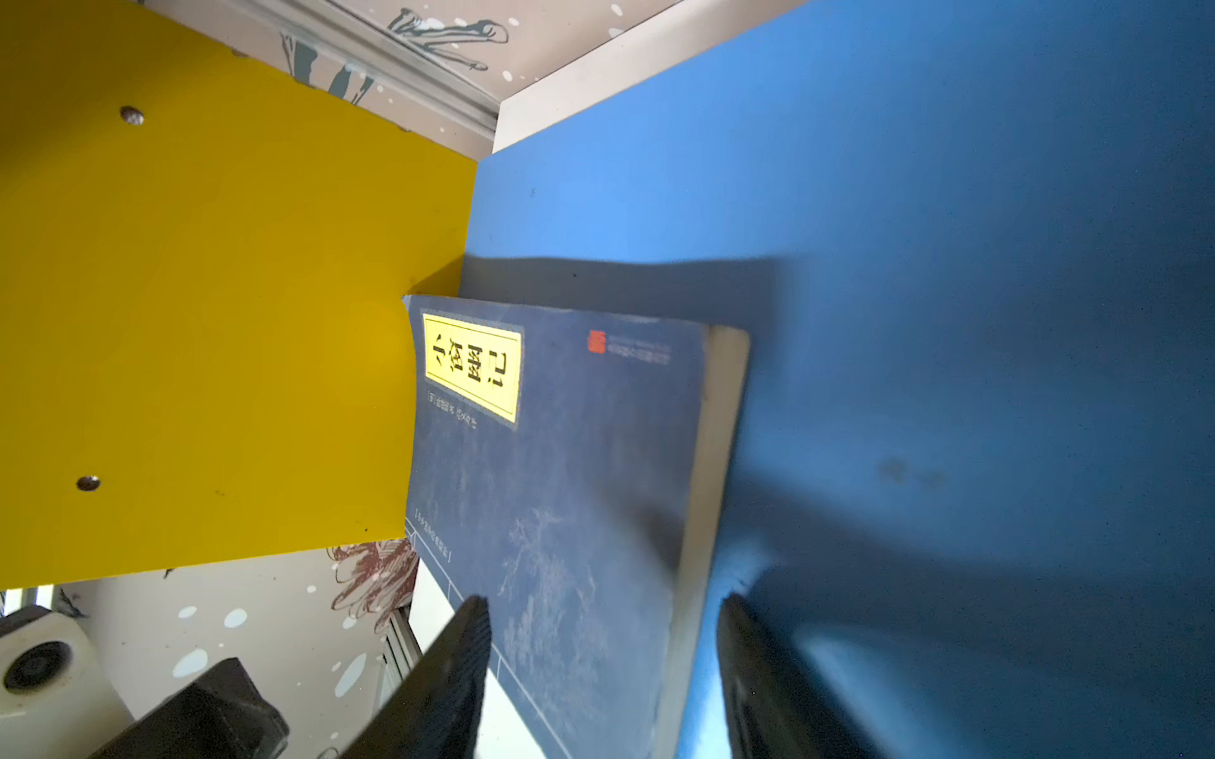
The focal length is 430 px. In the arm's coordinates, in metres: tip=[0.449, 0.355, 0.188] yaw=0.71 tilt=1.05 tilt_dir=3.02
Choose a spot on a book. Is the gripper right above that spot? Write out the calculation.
Book: at (579, 409)
Where the gripper would land: (640, 605)
Offset right in the picture ≈ -0.017 m
Offset up in the picture ≈ 0.046 m
Picture right, in the arm's axes = (cos(yaw), sin(yaw)) = (cos(0.71), sin(0.71)) = (0.758, 0.652)
Picture up, in the arm's axes = (-sin(yaw), cos(yaw)) = (-0.652, 0.758)
Move = offset right * picture right + offset up * picture up = -0.017 * (0.758, 0.652) + 0.046 * (-0.652, 0.758) = (-0.043, 0.024) m
Goal = tip + move = (0.449, 0.355) + (-0.043, 0.024) = (0.406, 0.379) m
Distance to move = sqrt((-0.043)^2 + 0.024^2) = 0.049 m
Lined up (within 0.02 m)? 0.049 >= 0.02, so no
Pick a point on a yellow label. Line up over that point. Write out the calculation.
Yellow label: at (474, 357)
Where the gripper would land: (640, 605)
Offset right in the picture ≈ -0.083 m
Offset up in the picture ≈ 0.074 m
Picture right, in the arm's axes = (cos(yaw), sin(yaw)) = (cos(0.71), sin(0.71)) = (0.758, 0.652)
Picture up, in the arm's axes = (-sin(yaw), cos(yaw)) = (-0.652, 0.758)
Move = offset right * picture right + offset up * picture up = -0.083 * (0.758, 0.652) + 0.074 * (-0.652, 0.758) = (-0.111, 0.002) m
Goal = tip + move = (0.449, 0.355) + (-0.111, 0.002) = (0.338, 0.357) m
Distance to move = sqrt((-0.111)^2 + 0.002^2) = 0.111 m
Lined up already (within 0.02 m)? 0.111 >= 0.02, so no
